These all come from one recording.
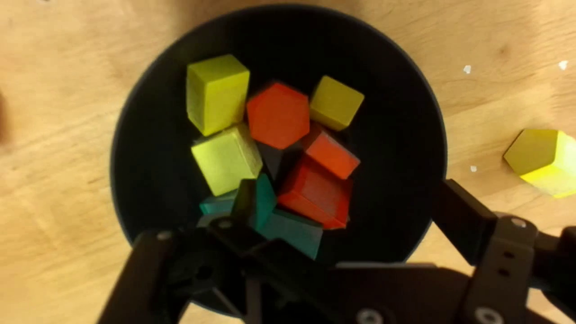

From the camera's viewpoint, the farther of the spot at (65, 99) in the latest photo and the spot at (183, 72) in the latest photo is the spot at (65, 99) in the latest photo.
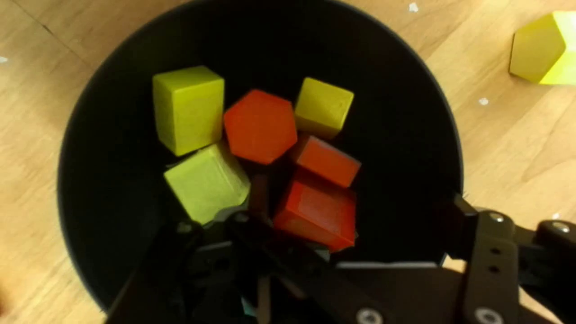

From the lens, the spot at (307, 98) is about 17.1 centimeters away.
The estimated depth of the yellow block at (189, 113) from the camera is 15.2 centimeters.
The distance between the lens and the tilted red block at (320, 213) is 16.8 centimeters.
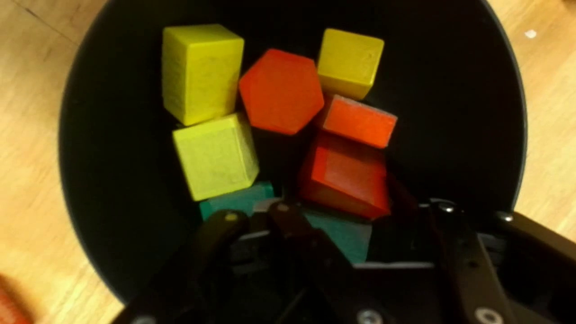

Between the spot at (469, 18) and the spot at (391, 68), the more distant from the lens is the spot at (391, 68).
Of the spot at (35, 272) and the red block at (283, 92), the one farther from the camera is the spot at (35, 272).
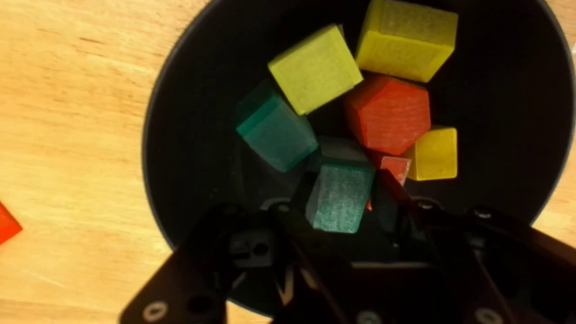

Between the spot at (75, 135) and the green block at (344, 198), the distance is 15.0 centimeters.
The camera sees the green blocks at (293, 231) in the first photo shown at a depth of 20.5 centimeters.
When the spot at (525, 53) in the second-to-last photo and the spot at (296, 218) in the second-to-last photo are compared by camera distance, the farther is the spot at (525, 53) in the second-to-last photo.
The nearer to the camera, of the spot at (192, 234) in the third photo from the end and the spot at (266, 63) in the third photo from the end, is the spot at (192, 234) in the third photo from the end.
